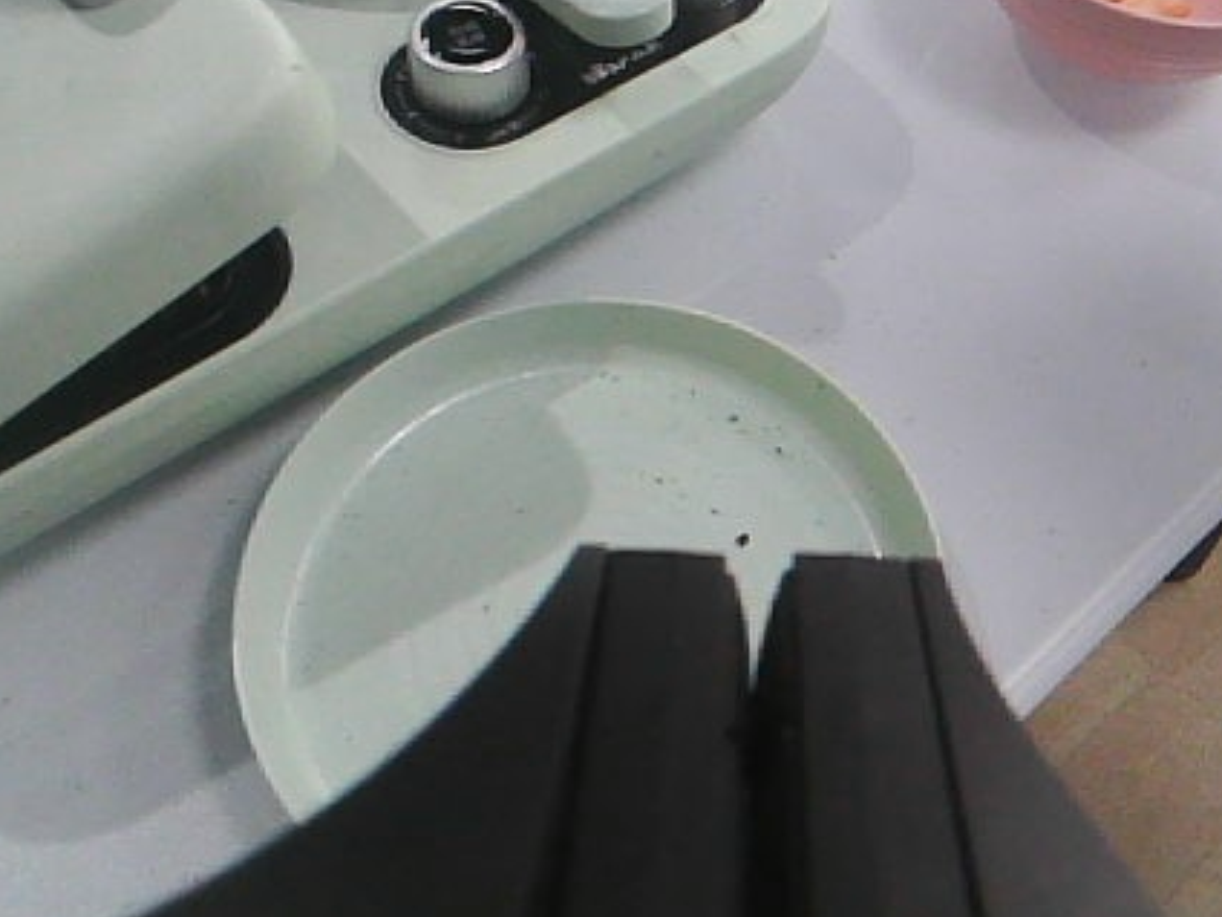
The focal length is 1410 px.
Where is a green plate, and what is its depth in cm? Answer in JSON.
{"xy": [531, 433], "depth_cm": 41.6}
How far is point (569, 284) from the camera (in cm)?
45.6
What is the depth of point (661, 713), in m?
0.091
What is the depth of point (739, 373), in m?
0.431
